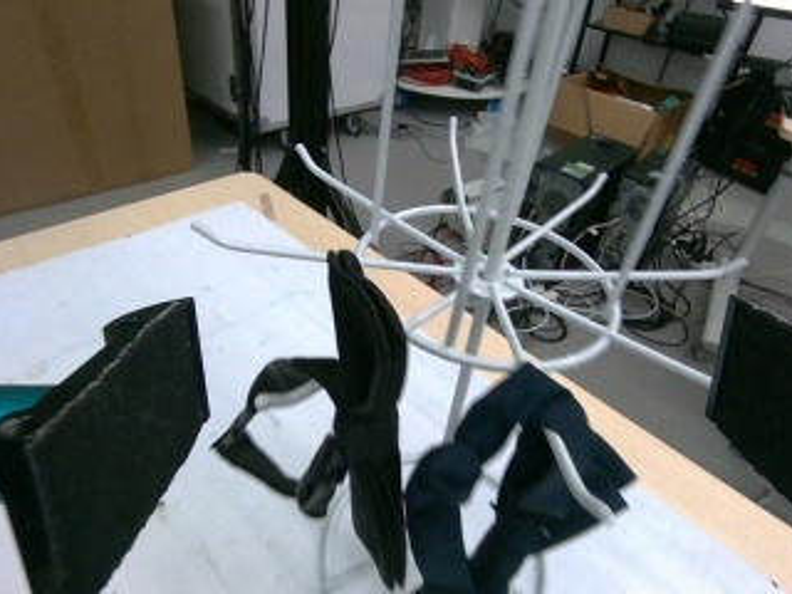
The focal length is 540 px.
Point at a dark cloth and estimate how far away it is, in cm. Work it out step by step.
Position in the image: (530, 399)
Edge pixels: (416, 559), (587, 425)
Size in the image = sqrt((587 - 416)^2 + (559 - 425)^2) = 217 px
Real size: about 6.2 cm
Distance = focal length * real size / size in the image = 540 * 6.2 / 217 = 15.4 cm
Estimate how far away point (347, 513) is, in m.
0.34
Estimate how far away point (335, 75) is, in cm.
232.0
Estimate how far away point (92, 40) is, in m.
1.67
